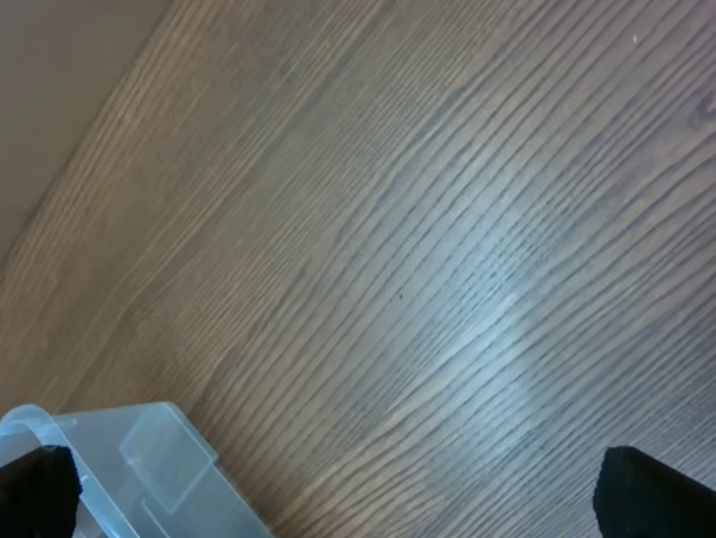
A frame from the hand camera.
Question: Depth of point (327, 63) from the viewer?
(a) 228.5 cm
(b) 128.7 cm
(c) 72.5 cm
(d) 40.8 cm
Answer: d

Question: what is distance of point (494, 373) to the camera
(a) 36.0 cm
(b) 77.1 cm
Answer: a

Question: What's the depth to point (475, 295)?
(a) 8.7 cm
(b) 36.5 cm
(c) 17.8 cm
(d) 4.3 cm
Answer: b

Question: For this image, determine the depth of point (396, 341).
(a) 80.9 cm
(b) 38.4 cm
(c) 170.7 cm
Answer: b

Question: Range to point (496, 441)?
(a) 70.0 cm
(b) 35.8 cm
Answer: b

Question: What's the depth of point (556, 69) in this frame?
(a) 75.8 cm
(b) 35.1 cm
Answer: b

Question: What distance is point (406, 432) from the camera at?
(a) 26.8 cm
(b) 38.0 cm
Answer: b

